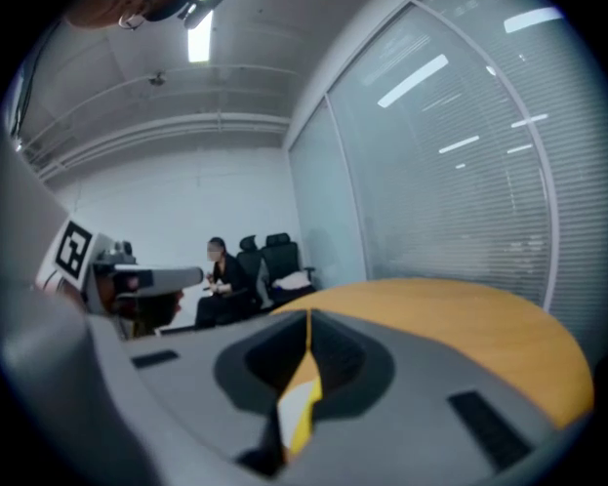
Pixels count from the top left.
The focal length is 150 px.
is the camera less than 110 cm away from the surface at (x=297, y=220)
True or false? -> false
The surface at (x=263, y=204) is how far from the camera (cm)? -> That's 208 cm.
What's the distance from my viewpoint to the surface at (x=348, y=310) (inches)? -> I'd estimate 21 in.
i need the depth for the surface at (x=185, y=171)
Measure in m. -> I'd say 1.66 m.
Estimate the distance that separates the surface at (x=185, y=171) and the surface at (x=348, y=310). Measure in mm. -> About 2547 mm, straight-line.
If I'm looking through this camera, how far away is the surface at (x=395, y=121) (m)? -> Close to 0.60 m.
